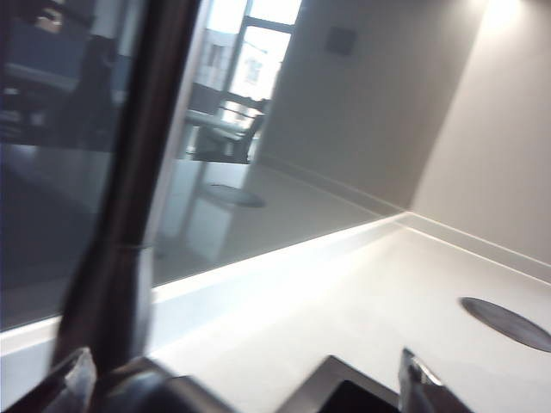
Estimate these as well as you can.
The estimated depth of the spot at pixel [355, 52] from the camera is 50.7 cm.
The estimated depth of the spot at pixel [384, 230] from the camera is 98.3 cm.
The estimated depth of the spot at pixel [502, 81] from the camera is 106.0 cm.
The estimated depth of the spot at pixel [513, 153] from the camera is 106.9 cm.
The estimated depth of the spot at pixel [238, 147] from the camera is 36.1 cm.
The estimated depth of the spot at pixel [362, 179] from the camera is 70.1 cm.
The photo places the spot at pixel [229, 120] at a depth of 33.7 cm.
